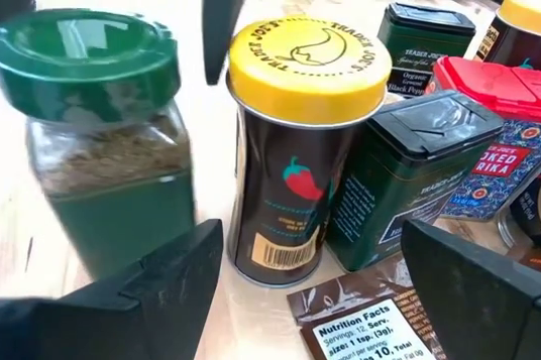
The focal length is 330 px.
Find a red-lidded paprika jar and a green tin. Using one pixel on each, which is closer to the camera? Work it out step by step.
Red-lidded paprika jar: pixel (519, 92), depth ≈ 15.3 cm
Green tin: pixel (420, 146), depth ≈ 11.5 cm
Compare the depths: 11.5 < 15.3
Closer: green tin
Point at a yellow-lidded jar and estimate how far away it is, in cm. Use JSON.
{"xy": [310, 70], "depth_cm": 8.9}
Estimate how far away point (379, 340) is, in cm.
13.6
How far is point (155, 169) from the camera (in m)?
0.097
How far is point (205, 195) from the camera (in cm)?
19.1
